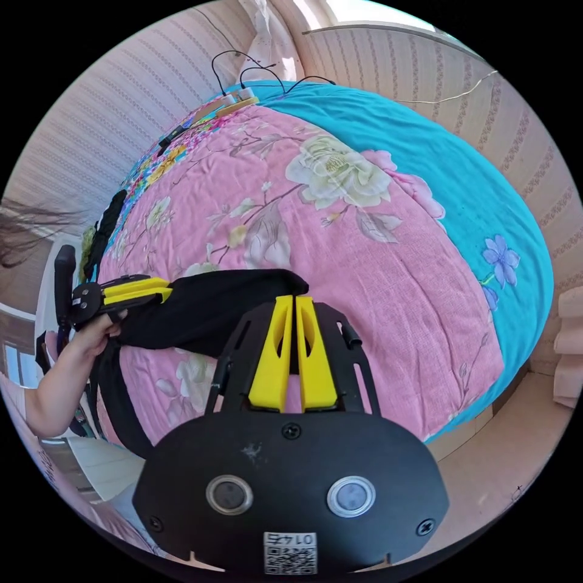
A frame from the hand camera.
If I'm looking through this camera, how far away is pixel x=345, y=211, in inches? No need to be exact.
7 in
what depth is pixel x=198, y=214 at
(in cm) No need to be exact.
27 cm
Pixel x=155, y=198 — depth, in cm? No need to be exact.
37 cm
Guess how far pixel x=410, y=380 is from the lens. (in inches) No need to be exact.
5 in
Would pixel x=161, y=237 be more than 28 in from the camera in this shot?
No
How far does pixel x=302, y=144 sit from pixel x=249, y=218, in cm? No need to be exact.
17 cm
